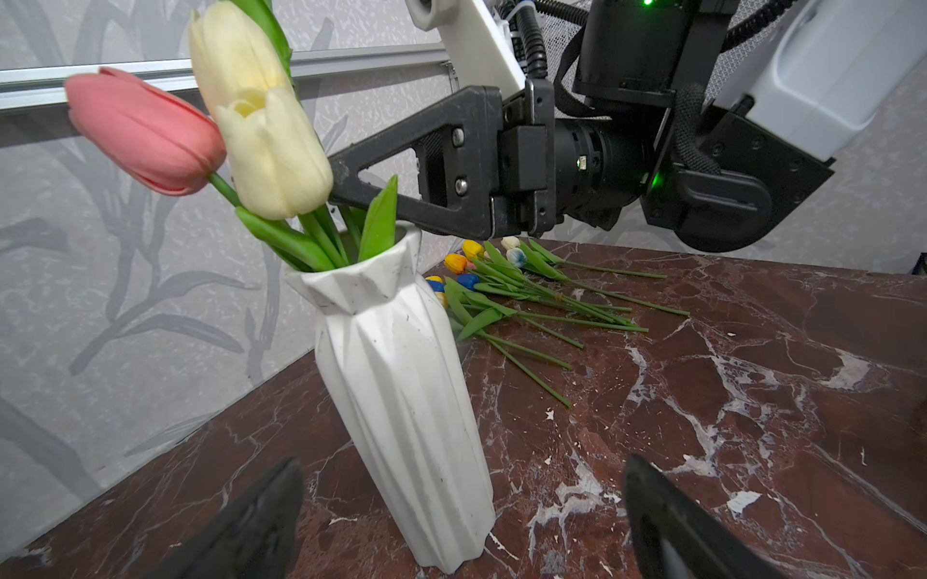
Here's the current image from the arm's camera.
Query: left/right distance from the fingertips to the white faceted vase @ x=387, y=360
Use centimetres. No need to be exact. Number only. Positive means right.
Result: -4
Query: What is the separation between the fingertips and the yellow tulip @ x=281, y=170 (centimetres)? No need to be exact. Number only.
Result: 12
Query: How much lateral travel brings the tool tip in line with the pink artificial tulip @ x=162, y=141 (centimetres)? No need to be exact. Number only. Positive means right.
Result: -11
Query: Approach-axis distance from fingertips to the pink artificial tulip @ x=162, y=141, please. Use centimetres. No need to be exact. Number only.
Result: 7
Query: How far should I advance the hand so its fingertips are level with the white faceted vase @ x=387, y=360 (centimetres)? No need to be exact. Number only.
Result: 7
Query: Tell me whether the pink artificial tulip @ x=162, y=141 is above or below the gripper axis in the wrist view, and how far. Use centimetres. No need to be exact. Number only. Count up as positive.
Result: +8
